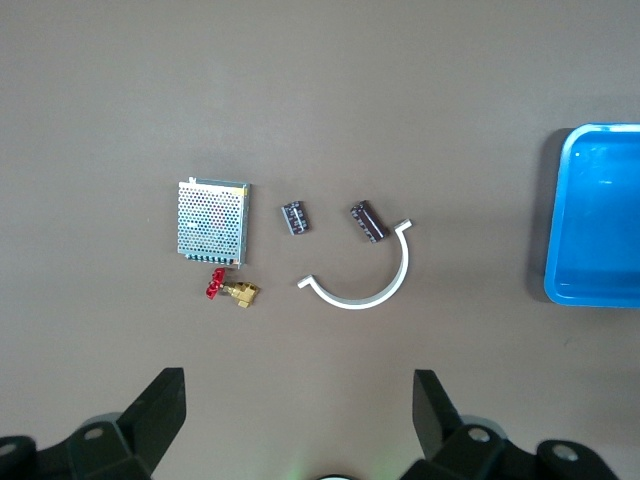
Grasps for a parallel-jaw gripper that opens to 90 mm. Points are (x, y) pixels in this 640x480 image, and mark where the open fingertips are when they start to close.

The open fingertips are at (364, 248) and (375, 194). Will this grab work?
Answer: Yes

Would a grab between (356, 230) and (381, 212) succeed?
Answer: Yes

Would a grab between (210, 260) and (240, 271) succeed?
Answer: No

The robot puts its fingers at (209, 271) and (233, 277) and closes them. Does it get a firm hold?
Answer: Yes

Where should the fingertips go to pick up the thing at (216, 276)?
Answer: [[209, 276], [231, 283]]

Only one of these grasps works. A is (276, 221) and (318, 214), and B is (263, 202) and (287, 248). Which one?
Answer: A

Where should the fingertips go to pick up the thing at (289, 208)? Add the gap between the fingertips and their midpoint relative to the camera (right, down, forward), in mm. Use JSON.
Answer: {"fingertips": [[282, 222], [310, 212]], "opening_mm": 47, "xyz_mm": [-41, -42, 603]}

